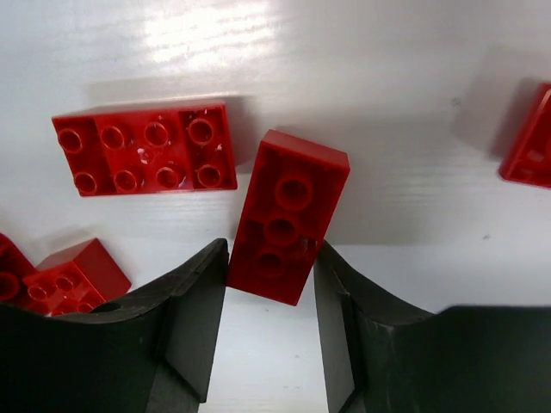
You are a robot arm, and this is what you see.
Operator: Range to the longer red brick at (145, 148) (centimetres)? Reply in plain English.
Robot: Somewhere near 12.1cm.
Operator: The longer red brick at (145, 148): how wide (centimetres)? Reply in plain English.
Robot: Something like 3.1cm.
